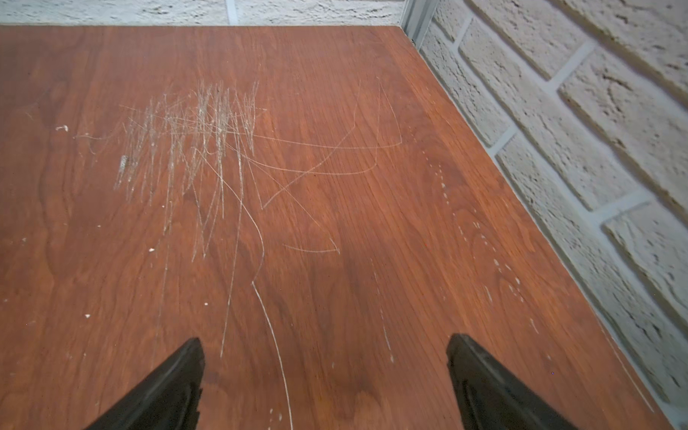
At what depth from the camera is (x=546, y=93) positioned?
26.1 cm

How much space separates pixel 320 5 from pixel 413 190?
0.314m

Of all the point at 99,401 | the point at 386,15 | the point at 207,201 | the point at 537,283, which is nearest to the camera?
the point at 99,401

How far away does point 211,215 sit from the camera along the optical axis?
0.606 ft

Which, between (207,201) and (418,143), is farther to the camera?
(418,143)

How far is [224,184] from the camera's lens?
199 mm

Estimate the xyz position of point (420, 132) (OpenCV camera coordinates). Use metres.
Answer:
(0.080, -0.082, 0.272)

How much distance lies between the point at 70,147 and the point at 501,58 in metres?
0.430

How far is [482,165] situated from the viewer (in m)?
0.263

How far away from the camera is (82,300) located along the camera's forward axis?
0.145 m

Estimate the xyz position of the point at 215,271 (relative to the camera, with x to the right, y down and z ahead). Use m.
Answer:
(-0.087, 0.035, 0.167)

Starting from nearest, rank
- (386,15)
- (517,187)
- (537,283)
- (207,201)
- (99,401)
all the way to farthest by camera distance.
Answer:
(99,401) < (207,201) < (537,283) < (517,187) < (386,15)

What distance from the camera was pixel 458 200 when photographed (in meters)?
0.239

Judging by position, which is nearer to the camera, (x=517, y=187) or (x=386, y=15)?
(x=517, y=187)

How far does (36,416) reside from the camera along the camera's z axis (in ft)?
0.394

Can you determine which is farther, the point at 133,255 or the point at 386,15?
the point at 386,15

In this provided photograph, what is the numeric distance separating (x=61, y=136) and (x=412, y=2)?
44.5 cm

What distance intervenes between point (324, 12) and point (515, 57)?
10.51 inches

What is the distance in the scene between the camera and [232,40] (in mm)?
293

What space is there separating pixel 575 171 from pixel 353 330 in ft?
0.823

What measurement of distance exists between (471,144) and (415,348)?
0.670 ft

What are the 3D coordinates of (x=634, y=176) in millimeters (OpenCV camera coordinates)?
(230, -29, 213)

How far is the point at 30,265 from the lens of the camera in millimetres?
148
